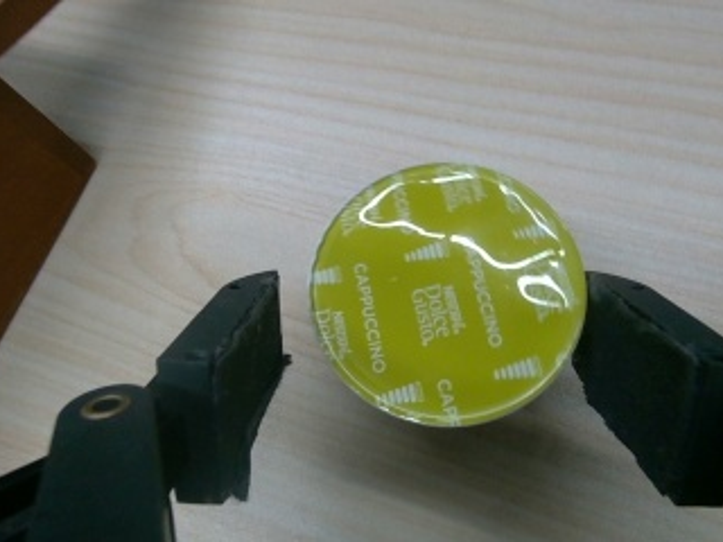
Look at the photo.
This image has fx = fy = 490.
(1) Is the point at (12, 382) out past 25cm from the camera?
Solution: No
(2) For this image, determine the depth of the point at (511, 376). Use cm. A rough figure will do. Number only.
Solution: 9
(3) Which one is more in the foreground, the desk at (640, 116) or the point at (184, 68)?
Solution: desk at (640, 116)
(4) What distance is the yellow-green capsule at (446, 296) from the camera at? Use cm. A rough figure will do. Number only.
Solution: 9
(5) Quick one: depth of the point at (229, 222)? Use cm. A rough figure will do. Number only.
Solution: 15
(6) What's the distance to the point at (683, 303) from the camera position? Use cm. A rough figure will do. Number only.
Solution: 12
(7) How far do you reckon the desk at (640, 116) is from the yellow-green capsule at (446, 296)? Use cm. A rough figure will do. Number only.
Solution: 10
